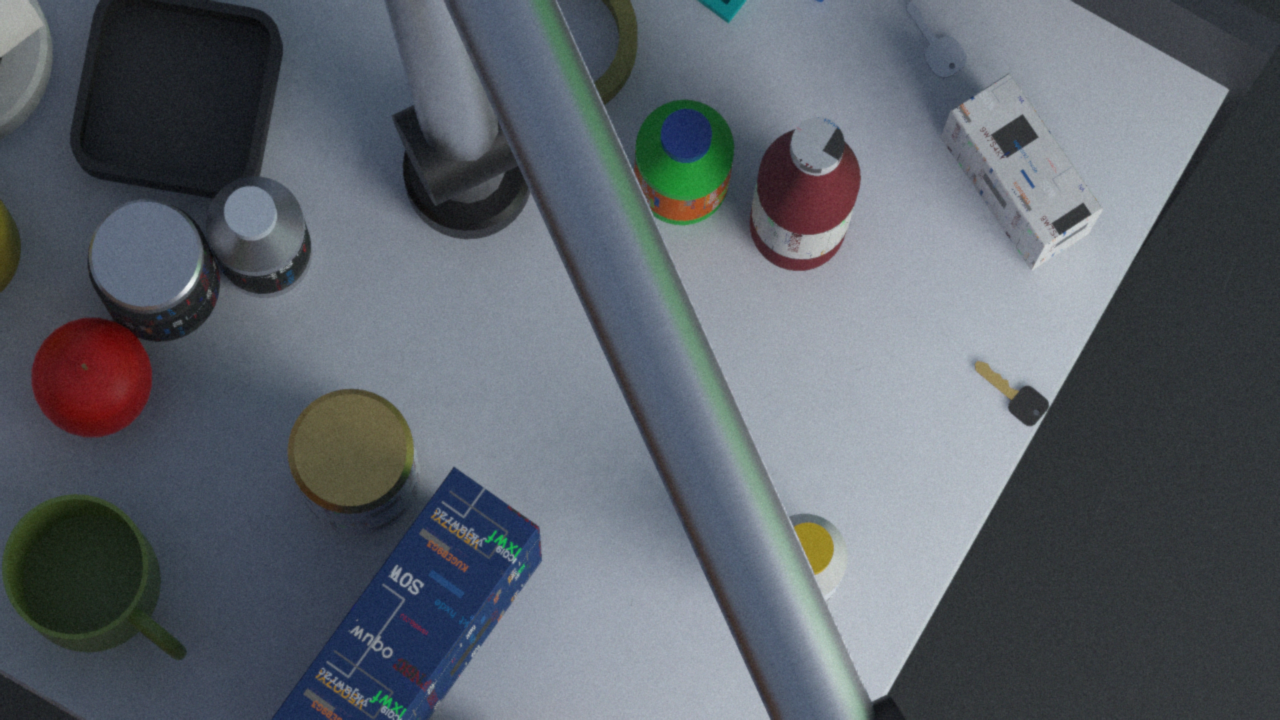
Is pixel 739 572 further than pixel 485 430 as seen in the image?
No

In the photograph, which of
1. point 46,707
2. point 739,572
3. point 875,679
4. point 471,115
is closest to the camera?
point 739,572

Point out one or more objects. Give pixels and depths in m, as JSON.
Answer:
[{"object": "box", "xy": [1020, 171], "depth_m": 2.596}, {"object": "tray", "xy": [176, 94], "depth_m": 2.674}]

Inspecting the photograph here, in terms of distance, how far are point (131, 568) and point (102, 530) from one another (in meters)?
0.029

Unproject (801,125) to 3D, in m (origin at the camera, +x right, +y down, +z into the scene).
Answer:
(0.091, -0.132, 2.443)

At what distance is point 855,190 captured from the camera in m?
2.526

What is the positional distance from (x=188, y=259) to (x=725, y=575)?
67.8cm

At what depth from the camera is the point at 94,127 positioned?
267.0 cm

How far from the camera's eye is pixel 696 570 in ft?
8.637

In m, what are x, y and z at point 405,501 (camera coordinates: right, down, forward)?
(-0.140, 0.085, 2.590)

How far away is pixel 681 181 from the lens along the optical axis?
2.571 meters

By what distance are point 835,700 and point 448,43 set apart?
1.713ft

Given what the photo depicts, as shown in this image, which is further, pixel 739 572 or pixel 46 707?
pixel 46 707

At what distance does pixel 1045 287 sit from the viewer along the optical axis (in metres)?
2.664

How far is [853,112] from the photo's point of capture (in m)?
2.681

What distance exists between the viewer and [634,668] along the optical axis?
2.622m

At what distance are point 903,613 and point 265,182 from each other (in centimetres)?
46.5

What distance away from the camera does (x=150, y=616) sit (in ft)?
8.600
